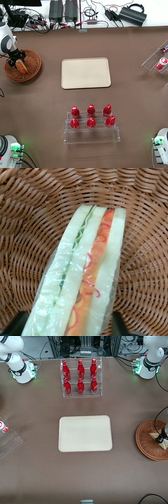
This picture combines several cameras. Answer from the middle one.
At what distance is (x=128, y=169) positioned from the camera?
170 mm

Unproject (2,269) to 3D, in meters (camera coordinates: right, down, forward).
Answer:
(-0.097, 0.021, 0.220)

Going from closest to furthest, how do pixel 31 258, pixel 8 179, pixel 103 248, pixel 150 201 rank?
pixel 103 248 → pixel 8 179 → pixel 150 201 → pixel 31 258

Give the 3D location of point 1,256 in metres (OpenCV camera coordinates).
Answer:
(-0.095, 0.005, 0.214)

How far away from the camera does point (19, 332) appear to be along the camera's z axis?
0.131m

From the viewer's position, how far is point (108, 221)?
0.164 m

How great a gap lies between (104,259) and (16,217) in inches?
4.52

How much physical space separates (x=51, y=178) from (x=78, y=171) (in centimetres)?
2.7

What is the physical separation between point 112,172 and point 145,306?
0.148m

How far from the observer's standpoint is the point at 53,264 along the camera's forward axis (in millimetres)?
141

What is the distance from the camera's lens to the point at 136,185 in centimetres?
18.5

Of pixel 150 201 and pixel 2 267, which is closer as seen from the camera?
pixel 150 201

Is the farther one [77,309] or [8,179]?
[8,179]

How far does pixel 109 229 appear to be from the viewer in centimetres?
15.8

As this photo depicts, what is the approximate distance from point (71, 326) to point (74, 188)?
139 millimetres

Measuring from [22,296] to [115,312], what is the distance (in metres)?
0.129

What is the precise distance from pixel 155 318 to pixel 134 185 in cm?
14.8

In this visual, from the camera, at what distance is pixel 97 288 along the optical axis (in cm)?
13.2

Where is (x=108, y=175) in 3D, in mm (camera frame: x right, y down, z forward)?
(24, -75, 184)

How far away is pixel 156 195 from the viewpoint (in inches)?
7.35

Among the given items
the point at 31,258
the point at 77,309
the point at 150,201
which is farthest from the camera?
the point at 31,258

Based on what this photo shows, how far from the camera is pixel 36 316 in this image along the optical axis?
4.66 inches

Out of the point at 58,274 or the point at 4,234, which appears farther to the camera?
the point at 4,234
